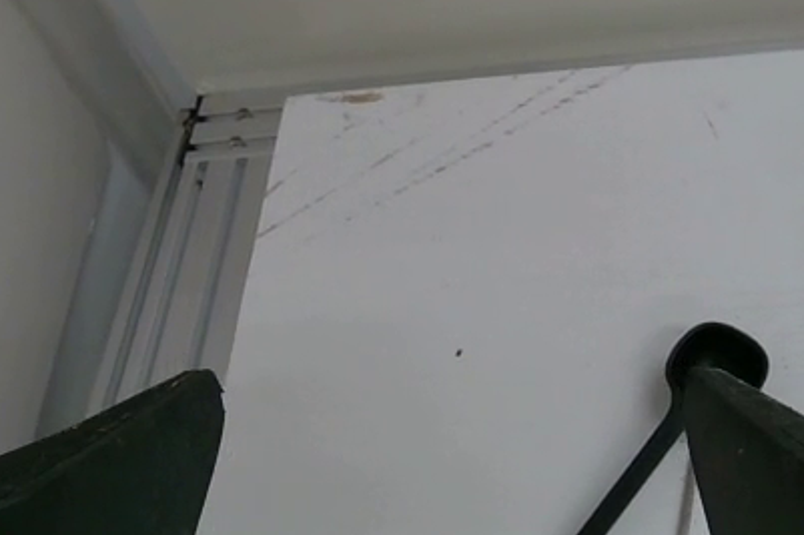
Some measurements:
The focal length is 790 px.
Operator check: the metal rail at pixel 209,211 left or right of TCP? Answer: Left
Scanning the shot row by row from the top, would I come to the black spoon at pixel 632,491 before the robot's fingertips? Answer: No
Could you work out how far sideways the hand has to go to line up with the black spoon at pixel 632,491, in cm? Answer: Right by 7.8 cm
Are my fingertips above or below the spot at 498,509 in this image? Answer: Above
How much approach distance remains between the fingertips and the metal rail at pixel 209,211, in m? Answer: Roughly 0.308 m
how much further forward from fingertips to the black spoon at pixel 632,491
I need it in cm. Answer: Roughly 7.9 cm
